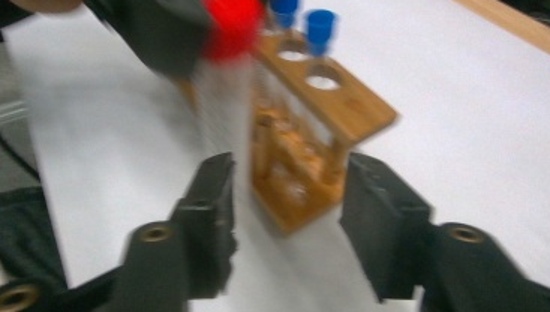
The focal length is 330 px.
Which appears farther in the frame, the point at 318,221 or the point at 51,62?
the point at 51,62

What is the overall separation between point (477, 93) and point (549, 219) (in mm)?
134

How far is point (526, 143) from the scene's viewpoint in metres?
0.291

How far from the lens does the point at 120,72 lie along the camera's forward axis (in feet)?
1.020

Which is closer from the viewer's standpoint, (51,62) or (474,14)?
(51,62)

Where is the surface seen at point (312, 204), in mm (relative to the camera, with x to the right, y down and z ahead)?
(25, 33, 222)

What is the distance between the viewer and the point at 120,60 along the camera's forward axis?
1.057ft

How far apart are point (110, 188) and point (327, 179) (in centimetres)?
15.9

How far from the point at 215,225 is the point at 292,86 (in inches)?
5.20

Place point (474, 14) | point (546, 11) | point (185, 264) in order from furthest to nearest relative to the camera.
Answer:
point (546, 11)
point (474, 14)
point (185, 264)

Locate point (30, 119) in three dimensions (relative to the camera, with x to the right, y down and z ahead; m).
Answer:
(-0.211, -0.032, 0.269)

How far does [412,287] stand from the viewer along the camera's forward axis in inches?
3.10

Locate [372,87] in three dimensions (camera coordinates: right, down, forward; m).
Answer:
(0.094, -0.066, 0.322)

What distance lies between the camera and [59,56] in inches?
12.61

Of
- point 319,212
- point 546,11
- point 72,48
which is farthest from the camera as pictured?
point 546,11

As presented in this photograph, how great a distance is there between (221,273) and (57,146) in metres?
0.240

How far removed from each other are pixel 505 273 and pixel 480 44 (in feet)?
1.313

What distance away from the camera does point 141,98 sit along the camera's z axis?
0.957 ft

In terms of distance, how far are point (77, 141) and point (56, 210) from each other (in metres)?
0.063

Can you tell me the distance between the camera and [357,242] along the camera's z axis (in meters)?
0.093

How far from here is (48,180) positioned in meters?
0.235

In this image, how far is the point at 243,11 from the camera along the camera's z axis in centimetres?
8.2

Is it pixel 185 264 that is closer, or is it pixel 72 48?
pixel 185 264
